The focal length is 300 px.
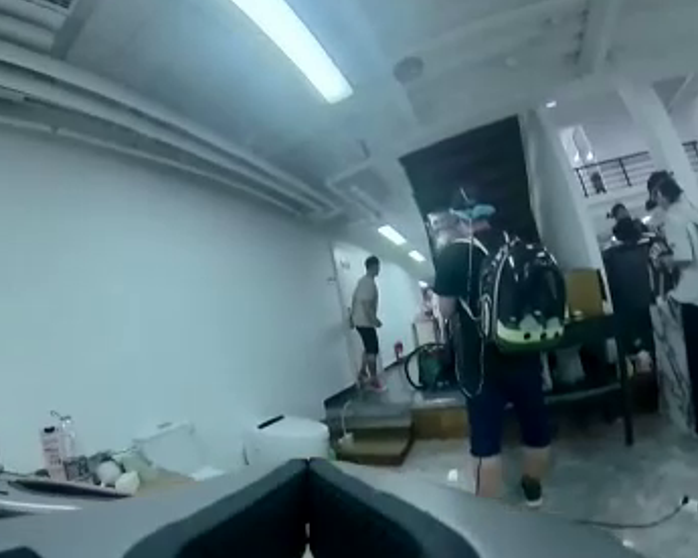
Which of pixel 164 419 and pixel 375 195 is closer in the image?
pixel 164 419

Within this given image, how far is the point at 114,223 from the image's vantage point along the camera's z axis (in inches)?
59.71

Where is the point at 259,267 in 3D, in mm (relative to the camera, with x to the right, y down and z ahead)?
(-806, -111, 2707)

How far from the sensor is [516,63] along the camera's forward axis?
2.159 meters

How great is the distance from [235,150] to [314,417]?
2.459m

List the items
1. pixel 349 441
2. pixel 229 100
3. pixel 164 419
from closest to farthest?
1. pixel 164 419
2. pixel 229 100
3. pixel 349 441

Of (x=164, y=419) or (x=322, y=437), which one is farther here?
(x=322, y=437)

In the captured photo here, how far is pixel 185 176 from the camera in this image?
216.2cm

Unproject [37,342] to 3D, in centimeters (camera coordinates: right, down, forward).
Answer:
(-143.6, 25.6, 97.0)

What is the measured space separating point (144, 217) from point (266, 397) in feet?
5.294

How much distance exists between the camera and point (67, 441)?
0.694m

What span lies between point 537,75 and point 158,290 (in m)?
3.361

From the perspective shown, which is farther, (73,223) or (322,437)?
(322,437)

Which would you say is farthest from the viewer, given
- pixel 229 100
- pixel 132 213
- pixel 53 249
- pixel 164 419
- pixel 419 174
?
pixel 419 174

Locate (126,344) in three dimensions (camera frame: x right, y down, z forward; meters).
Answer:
(-1.209, 0.337, 1.377)

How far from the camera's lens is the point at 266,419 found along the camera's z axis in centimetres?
215.4

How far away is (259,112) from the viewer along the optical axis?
7.261 ft

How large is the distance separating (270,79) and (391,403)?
290.2 cm

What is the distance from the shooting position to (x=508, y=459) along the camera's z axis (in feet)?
5.595

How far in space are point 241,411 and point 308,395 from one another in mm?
931

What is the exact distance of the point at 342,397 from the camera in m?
3.395

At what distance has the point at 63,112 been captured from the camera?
1264 millimetres

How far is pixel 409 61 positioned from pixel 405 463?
104.89 inches
